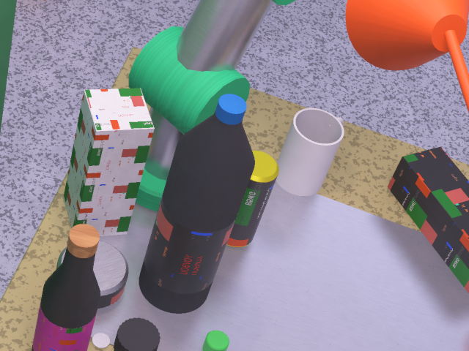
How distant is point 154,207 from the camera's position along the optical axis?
1437 millimetres

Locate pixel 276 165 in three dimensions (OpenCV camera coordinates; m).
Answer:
(0.052, -0.012, 1.364)

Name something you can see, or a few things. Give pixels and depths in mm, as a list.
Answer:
- coin (100, 341): 1287 mm
- bottle (70, 297): 1128 mm

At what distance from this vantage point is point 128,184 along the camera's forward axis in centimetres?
133.6

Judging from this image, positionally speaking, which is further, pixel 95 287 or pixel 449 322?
pixel 449 322

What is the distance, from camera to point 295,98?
2.945 m

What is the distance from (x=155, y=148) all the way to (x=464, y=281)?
0.448m

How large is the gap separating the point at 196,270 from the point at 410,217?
1.301 feet

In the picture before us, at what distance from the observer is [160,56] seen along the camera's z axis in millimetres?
1336

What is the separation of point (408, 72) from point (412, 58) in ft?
6.545

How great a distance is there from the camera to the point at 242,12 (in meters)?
1.290

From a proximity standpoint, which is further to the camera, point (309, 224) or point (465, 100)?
point (309, 224)

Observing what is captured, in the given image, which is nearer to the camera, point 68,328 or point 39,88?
point 68,328

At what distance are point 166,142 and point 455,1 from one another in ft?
1.403

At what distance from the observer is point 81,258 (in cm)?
109.7

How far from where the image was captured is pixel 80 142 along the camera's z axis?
1.322 metres

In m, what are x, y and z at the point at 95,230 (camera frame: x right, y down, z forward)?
(-0.138, 0.055, 1.101)

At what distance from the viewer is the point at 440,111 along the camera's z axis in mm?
3052
